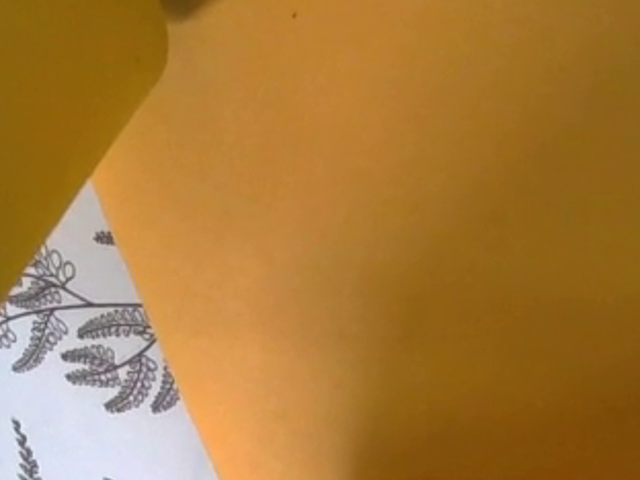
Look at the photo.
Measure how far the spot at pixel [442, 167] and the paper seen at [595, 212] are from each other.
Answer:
about 0.013 m
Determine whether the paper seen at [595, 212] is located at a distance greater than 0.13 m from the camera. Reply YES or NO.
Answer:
NO
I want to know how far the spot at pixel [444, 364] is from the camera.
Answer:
about 0.074 m
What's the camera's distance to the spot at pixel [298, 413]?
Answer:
about 0.087 m
